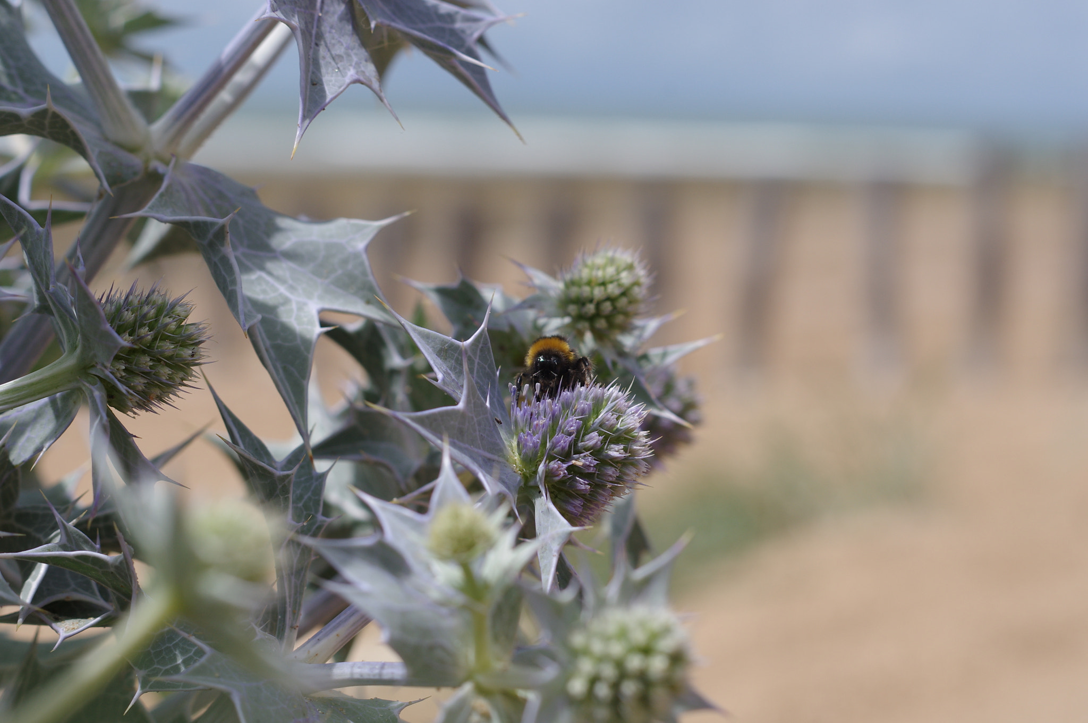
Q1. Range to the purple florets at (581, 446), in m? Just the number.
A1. 0.193

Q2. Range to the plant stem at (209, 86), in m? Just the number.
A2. 0.218

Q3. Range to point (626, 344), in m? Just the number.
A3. 0.229

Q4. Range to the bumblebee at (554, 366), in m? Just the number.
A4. 0.221

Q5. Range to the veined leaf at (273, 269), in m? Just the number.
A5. 0.215

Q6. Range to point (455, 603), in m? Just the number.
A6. 0.154

